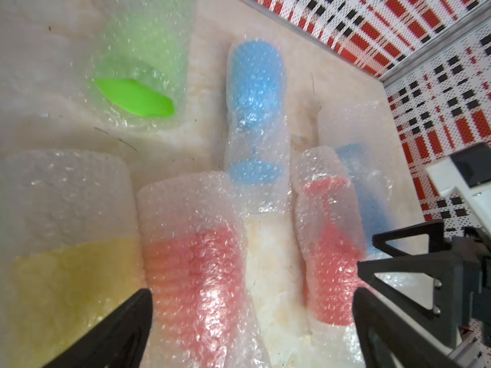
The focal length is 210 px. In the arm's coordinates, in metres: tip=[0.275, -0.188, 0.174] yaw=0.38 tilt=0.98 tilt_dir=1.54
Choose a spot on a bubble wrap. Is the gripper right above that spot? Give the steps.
Bubble wrap: at (58, 191)
Spot straight below the gripper: (197, 289)
Error right in the picture ~ -0.096 m
Error up in the picture ~ 0.054 m
Picture right, in the arm's axes = (cos(yaw), sin(yaw)) = (cos(0.38), sin(0.38)) = (0.929, 0.371)
Picture up, in the arm's axes = (-sin(yaw), cos(yaw)) = (-0.371, 0.929)
Move = error right * picture right + error up * picture up = -0.096 * (0.929, 0.371) + 0.054 * (-0.371, 0.929) = (-0.109, 0.015) m
Target = tip + move = (0.275, -0.188) + (-0.109, 0.015) = (0.166, -0.173) m
Length of the move = sqrt((-0.109)**2 + 0.015**2) = 0.110 m
Lined up (within 0.02 m)? 0.110 >= 0.02, so no
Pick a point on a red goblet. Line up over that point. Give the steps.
Red goblet: at (335, 273)
Spot straight below the gripper: (197, 289)
Error right in the picture ~ 0.176 m
Error up in the picture ~ 0.010 m
Picture right, in the arm's axes = (cos(yaw), sin(yaw)) = (cos(0.38), sin(0.38)) = (0.929, 0.371)
Picture up, in the arm's axes = (-sin(yaw), cos(yaw)) = (-0.371, 0.929)
Move = error right * picture right + error up * picture up = 0.176 * (0.929, 0.371) + 0.010 * (-0.371, 0.929) = (0.160, 0.075) m
Target = tip + move = (0.275, -0.188) + (0.160, 0.075) = (0.435, -0.113) m
Length of the move = sqrt(0.160**2 + 0.075**2) = 0.177 m
Lined up before moving (within 0.02 m)? 0.177 >= 0.02, so no
